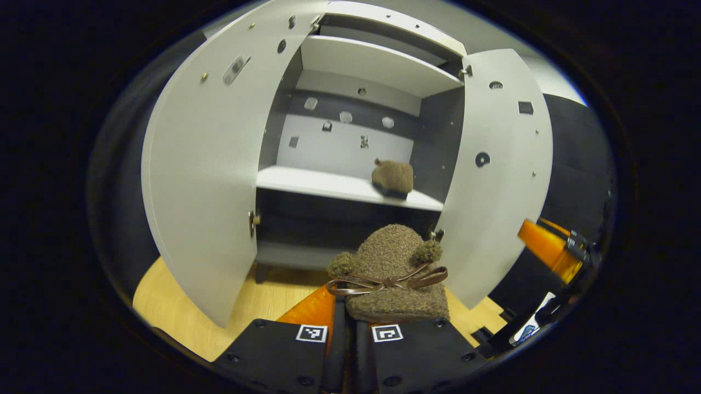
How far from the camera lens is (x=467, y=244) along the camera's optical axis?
351 mm

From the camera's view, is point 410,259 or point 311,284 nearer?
point 410,259

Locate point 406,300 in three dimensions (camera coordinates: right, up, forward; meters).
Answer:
(0.034, -0.069, 0.086)

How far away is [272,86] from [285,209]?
534 millimetres

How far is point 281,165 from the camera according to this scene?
633 millimetres

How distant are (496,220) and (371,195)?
306mm

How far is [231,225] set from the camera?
235mm

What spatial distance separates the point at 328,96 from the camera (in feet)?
1.790

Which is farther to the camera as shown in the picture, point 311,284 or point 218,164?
point 311,284

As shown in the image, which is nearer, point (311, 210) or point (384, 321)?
point (384, 321)

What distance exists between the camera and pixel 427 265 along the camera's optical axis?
0.118 metres

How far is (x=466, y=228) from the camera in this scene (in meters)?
0.362

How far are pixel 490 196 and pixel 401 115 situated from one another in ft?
1.662

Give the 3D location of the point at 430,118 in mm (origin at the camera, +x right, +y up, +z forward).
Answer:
(308, 353, 554)

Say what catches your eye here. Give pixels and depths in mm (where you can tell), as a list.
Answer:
- fuzzy brown shoe (391, 273): 115 mm
- open shoe cabinet (350, 186)

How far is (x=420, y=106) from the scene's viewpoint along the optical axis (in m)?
0.607

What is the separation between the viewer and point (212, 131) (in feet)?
0.425

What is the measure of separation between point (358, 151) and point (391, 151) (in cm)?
14.1
